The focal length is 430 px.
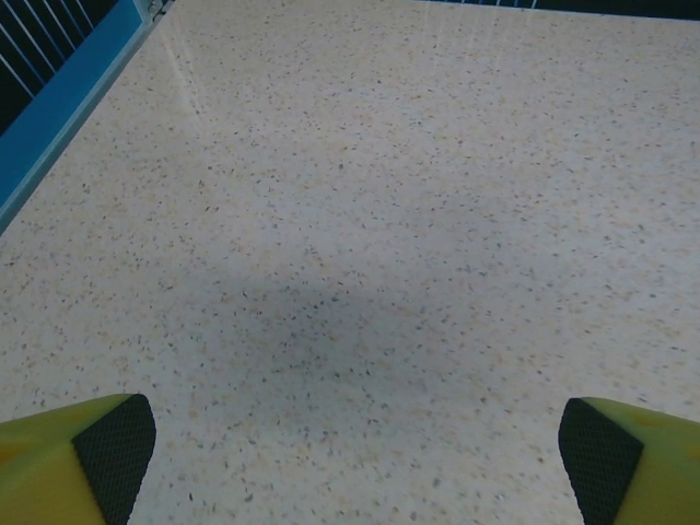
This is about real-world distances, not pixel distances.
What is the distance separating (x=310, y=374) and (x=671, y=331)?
211mm

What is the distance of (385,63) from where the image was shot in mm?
390

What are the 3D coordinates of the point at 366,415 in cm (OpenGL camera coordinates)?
(0.9, -8.1, -22.6)

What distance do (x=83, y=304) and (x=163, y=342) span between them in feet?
0.205

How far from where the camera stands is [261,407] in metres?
0.229

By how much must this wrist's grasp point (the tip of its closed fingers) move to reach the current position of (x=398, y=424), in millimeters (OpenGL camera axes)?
(24, -51, -130)

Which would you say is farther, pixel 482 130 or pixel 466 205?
pixel 482 130

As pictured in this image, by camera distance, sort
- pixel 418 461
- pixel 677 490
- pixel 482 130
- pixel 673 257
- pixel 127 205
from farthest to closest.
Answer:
1. pixel 482 130
2. pixel 127 205
3. pixel 673 257
4. pixel 418 461
5. pixel 677 490

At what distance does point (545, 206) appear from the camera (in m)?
0.297

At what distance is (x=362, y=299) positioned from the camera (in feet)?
0.860

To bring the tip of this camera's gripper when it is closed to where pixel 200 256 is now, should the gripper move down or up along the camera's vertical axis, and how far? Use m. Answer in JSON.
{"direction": "up", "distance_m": 0.038}

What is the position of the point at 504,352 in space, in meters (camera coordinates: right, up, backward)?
(0.088, -0.052, -0.242)

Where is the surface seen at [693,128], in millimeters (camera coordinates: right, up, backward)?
(273, 106, -334)

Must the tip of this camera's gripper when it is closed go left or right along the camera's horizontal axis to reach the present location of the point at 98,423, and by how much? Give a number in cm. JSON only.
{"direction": "left", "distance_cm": 4.6}

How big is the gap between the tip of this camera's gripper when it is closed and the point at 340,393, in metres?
0.144

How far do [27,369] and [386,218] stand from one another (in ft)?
0.775

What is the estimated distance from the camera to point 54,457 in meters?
0.064

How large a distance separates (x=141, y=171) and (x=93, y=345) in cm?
14.1

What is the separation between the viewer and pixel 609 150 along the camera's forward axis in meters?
0.324

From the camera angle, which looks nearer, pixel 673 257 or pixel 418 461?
pixel 418 461

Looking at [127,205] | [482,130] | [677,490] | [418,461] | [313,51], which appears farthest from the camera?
[313,51]

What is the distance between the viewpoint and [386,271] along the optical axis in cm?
27.2

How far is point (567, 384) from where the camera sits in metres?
0.231

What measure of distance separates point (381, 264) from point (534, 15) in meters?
0.336

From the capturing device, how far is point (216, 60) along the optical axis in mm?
400

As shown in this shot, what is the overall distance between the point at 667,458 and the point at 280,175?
0.952 ft

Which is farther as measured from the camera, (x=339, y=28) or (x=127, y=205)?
(x=339, y=28)
